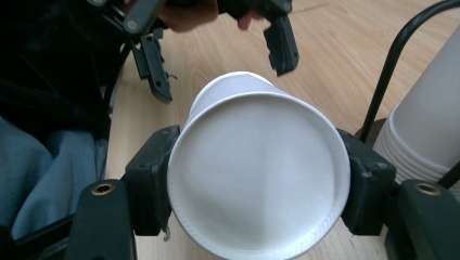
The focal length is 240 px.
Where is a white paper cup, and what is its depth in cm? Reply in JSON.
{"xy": [259, 169], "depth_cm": 7.1}
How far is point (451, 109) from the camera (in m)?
0.129
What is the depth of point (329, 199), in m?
0.073
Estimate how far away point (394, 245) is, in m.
0.061
